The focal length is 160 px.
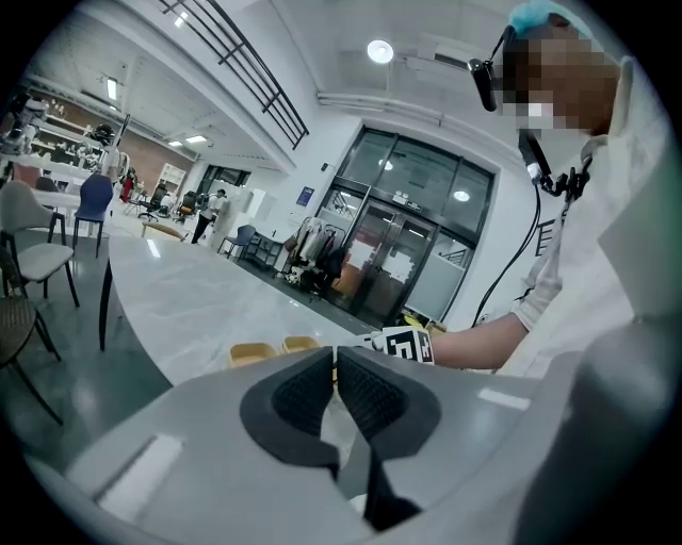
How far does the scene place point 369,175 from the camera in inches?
133.87

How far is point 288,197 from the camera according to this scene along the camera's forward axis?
3.49m

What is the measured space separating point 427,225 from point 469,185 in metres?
1.53

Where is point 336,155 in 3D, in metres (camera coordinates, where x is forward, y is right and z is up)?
(3.293, -0.088, 2.674)

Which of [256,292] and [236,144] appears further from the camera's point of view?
[236,144]

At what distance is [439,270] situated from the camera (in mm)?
2988

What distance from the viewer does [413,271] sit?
3.10 metres

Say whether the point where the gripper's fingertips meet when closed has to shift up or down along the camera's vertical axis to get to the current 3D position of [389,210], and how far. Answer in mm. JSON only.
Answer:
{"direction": "up", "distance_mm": 1346}

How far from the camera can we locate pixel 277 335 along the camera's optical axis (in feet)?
1.59

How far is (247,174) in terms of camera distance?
4.07m

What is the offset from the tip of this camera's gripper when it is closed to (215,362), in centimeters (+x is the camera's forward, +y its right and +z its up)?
(16.2, -28.0, -15.0)

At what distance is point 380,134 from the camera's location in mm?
3385

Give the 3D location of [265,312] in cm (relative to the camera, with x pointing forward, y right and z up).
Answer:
(58.1, -28.7, -16.5)

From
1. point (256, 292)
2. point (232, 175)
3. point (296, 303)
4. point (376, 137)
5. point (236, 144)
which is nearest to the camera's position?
point (256, 292)

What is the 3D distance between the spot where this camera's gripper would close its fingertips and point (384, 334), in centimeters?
18.3

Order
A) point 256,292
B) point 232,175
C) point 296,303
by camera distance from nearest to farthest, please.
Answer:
1. point 256,292
2. point 296,303
3. point 232,175

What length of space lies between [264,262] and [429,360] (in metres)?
3.54

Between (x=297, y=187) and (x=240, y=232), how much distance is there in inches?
64.86

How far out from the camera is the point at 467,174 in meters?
2.87

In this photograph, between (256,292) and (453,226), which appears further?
(453,226)

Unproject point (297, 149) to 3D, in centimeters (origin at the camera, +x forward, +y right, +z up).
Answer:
(350.9, -108.5, 312.0)

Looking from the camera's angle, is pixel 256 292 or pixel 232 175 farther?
pixel 232 175

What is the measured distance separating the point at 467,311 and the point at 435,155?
3.59 meters

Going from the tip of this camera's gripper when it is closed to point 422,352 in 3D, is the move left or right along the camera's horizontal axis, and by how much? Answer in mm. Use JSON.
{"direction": "right", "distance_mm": 120}

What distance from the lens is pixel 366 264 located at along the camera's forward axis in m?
3.33

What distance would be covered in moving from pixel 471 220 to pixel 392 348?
12.997 ft

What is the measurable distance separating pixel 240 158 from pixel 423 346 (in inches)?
222.05
